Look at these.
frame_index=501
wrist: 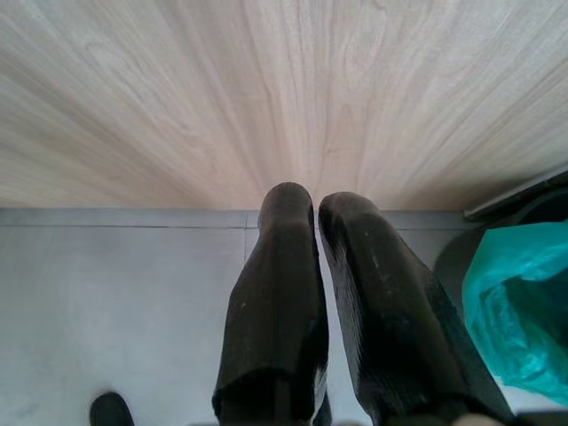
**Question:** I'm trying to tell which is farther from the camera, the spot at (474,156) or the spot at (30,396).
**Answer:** The spot at (30,396).

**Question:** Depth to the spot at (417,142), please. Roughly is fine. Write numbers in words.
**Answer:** Thirty-three centimetres.

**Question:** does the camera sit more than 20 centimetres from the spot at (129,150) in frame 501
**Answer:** Yes.

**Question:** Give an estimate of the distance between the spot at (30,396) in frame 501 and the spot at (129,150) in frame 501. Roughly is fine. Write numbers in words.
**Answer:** Fifty-eight centimetres.

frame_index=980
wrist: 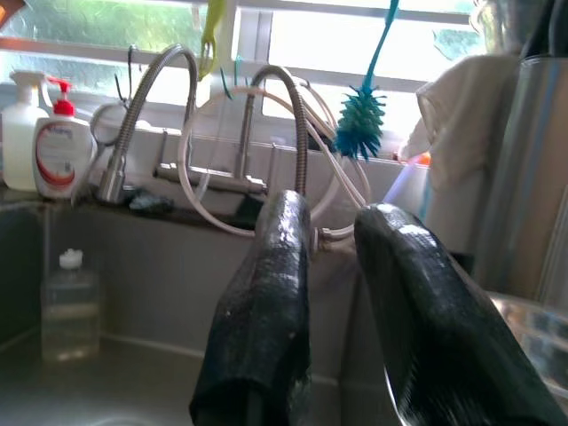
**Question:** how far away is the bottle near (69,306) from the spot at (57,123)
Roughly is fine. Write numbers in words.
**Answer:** Twenty-eight centimetres.

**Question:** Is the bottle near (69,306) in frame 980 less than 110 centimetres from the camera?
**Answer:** Yes.

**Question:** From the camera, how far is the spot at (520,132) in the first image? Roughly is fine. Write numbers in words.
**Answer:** Thirty-one centimetres.

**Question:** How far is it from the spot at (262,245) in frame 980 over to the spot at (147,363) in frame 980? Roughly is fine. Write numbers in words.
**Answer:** Fifty-seven centimetres.

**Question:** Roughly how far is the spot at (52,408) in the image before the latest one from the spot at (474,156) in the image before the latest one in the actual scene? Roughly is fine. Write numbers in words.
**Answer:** Eighty centimetres.

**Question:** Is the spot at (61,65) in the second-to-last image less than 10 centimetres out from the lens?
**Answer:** No.

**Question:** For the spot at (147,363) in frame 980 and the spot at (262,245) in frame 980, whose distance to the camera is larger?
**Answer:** The spot at (147,363) in frame 980.

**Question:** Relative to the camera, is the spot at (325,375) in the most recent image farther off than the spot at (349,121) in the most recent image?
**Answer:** Yes.

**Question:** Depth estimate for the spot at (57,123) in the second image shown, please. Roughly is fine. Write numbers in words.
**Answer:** Fifty-six centimetres.

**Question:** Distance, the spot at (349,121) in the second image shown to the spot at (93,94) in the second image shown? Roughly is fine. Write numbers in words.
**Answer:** Forty-five centimetres.

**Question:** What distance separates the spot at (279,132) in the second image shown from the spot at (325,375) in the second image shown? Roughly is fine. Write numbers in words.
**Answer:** Forty-one centimetres.

